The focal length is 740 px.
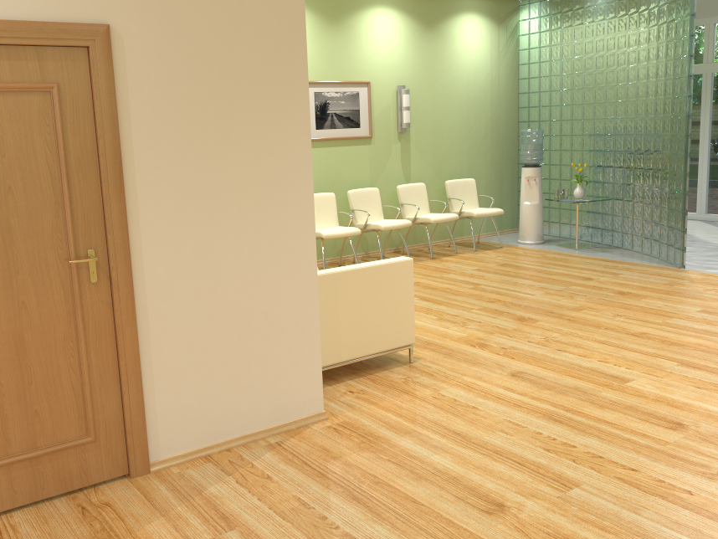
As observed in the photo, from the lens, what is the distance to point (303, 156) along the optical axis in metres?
3.93

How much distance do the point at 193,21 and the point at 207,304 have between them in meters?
1.37

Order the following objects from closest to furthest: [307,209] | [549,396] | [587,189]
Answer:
[307,209] → [549,396] → [587,189]

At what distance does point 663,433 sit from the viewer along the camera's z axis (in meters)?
3.90

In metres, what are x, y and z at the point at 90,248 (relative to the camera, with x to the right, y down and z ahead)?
(-1.22, -0.10, 3.34)

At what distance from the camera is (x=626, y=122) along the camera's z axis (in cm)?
902

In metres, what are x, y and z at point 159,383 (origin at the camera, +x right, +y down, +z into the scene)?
(-0.98, 0.56, 3.61)

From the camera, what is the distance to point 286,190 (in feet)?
12.8

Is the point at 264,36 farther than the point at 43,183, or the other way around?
the point at 264,36

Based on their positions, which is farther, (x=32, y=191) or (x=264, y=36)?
(x=264, y=36)

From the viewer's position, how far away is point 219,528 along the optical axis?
311 centimetres

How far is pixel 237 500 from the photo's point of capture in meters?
3.34

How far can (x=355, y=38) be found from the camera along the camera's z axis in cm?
890

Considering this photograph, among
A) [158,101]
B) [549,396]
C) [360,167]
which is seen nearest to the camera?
[158,101]

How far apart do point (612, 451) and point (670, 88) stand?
563 cm

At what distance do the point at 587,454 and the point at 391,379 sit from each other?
150 cm

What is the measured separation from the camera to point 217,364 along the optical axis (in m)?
3.79

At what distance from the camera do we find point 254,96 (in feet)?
12.2

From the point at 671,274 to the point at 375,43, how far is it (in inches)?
171

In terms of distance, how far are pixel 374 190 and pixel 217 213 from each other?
5.63 meters

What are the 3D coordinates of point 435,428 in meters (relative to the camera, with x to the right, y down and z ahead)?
(0.42, 0.87, 4.06)

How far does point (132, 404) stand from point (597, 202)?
7.58 metres

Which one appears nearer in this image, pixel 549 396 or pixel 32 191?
pixel 32 191
